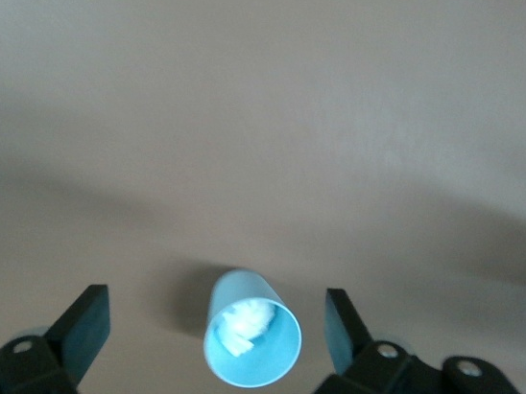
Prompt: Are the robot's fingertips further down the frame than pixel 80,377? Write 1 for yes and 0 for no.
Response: 0.

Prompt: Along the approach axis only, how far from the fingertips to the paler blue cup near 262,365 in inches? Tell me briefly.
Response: Around 6.4 inches forward.

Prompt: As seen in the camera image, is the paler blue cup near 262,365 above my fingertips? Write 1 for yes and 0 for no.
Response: 0.

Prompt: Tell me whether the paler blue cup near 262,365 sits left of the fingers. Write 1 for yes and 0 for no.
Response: 0

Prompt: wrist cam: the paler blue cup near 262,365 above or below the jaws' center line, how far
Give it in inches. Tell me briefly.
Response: Target offset 5.2 inches down.

